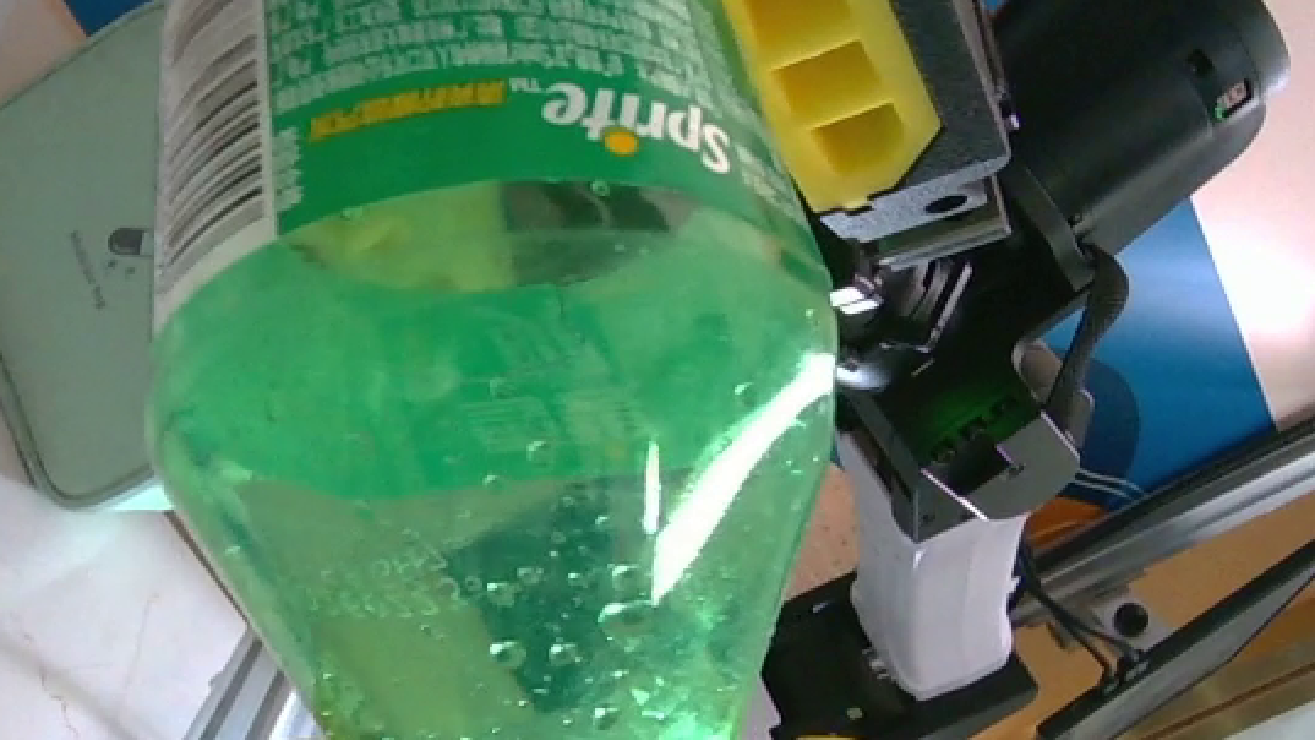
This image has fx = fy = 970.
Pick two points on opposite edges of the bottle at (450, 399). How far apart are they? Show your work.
Actual span ≈ 5.1 cm
Endpoints: (153, 399), (831, 399)
Span in pixels = 831 - 153 = 678 px
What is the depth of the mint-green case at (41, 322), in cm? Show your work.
Actual span ≈ 24.4 cm
Endpoints: (38, 81), (44, 490)
Span in pixels = sqrt((44 - 38)^2 + (490 - 81)^2) = 409 px
Distance = focal length * actual span / span in pixels = 970 * 24.4 / 409 = 57.9 cm
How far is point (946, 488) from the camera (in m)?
0.275
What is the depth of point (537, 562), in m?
0.067
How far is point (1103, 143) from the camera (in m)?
0.222
